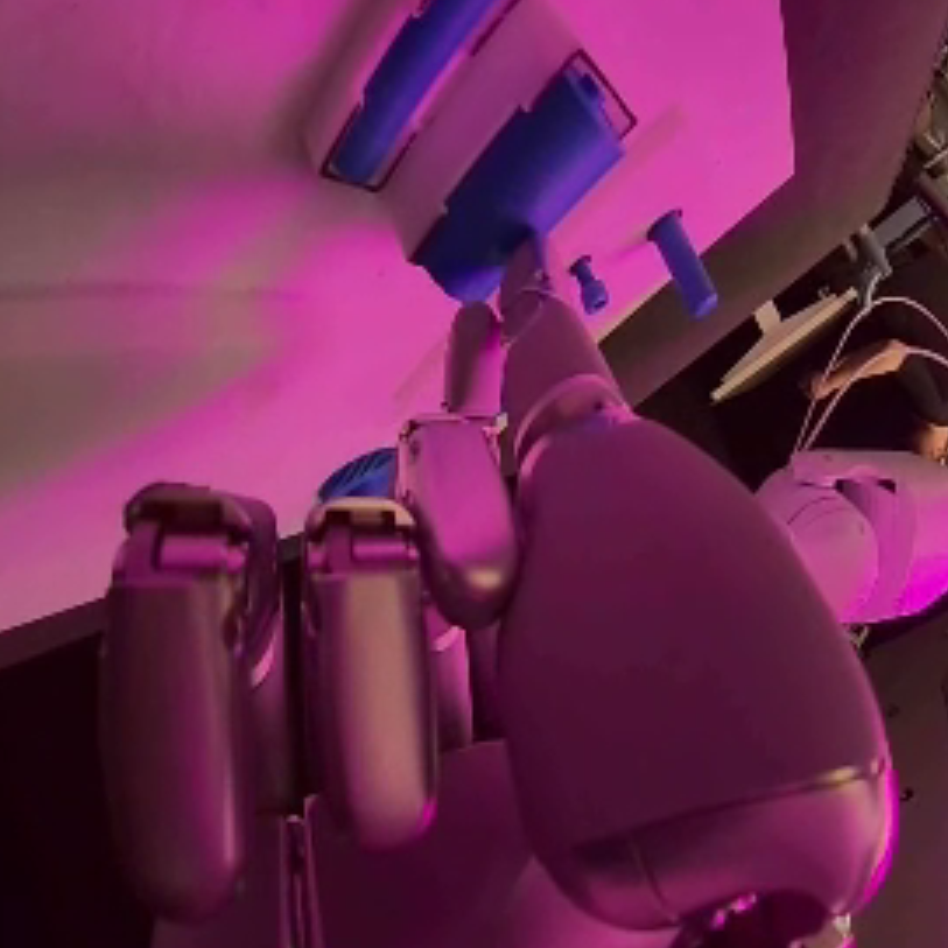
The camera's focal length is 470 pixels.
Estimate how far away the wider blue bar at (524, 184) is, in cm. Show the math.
Physical span ≈ 2.4 cm
Edge pixels: (486, 148), (560, 218)
Span in pixels = √((560 - 486)² + (218 - 148)²) = 102 px
Depth = focal length · physical span / span in pixels = 470 · 2.4 / 102 = 11.1 cm
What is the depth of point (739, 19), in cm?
12.7
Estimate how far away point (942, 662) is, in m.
2.010
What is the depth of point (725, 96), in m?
0.160
